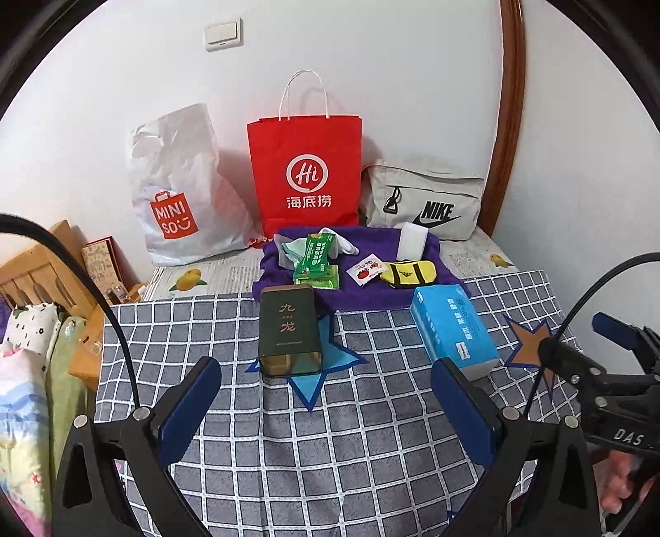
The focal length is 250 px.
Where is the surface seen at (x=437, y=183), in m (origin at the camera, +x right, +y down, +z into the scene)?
(0.272, -0.250, 0.535)

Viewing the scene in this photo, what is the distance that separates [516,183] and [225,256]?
875mm

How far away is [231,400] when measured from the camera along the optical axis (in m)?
0.30

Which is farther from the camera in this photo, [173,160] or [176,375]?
[173,160]

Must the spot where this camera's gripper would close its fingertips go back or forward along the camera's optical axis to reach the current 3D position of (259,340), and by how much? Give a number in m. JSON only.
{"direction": "forward", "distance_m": 0.177}

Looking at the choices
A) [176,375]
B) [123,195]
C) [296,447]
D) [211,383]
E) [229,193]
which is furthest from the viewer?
[123,195]

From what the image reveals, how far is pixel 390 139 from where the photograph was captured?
57.7 cm

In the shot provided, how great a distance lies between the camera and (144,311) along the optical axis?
382mm

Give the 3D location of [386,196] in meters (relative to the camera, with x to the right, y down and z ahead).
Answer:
(0.139, -0.208, 0.542)

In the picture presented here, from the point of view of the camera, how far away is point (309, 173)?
18.96 inches

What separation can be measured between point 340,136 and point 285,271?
0.946 feet

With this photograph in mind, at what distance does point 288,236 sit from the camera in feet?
1.79

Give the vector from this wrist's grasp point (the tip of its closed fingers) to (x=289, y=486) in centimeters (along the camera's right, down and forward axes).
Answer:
(-4.0, 18.9, 8.8)

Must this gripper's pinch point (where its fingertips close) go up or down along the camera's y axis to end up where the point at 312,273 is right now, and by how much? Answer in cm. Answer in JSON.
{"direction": "up", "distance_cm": 5.7}

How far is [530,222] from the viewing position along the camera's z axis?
0.57m

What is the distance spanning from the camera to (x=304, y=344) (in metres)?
0.30

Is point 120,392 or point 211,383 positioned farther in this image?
point 120,392

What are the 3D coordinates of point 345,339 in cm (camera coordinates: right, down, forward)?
(2.9, 8.0, 37.8)

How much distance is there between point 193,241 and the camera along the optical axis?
0.46 meters

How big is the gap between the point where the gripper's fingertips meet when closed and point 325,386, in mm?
217

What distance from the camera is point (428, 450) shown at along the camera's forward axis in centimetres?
25.0

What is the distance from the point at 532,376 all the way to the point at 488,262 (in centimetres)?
31.7

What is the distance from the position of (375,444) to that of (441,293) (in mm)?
244

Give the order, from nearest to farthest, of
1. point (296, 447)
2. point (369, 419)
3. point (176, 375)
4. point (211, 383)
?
point (211, 383) < point (296, 447) < point (369, 419) < point (176, 375)

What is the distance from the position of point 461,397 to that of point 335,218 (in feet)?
1.70

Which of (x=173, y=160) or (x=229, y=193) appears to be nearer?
(x=173, y=160)

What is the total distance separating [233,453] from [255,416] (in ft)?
0.19
